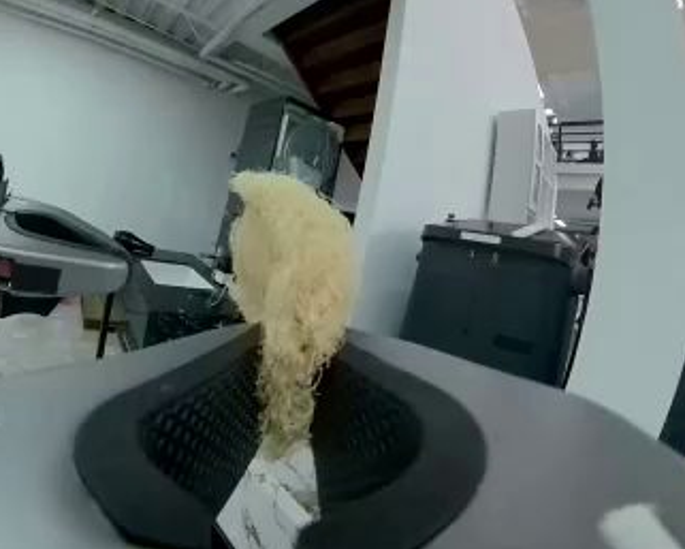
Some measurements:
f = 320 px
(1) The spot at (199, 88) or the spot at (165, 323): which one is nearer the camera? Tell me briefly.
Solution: The spot at (165, 323) is closer.
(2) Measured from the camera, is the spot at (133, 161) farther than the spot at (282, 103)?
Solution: Yes.
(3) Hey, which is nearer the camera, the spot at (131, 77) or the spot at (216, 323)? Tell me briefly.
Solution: I'd say the spot at (216, 323).
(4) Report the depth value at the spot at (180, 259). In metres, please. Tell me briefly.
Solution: Around 1.68 meters.
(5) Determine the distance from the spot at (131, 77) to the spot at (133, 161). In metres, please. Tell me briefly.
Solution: They're about 0.89 meters apart.
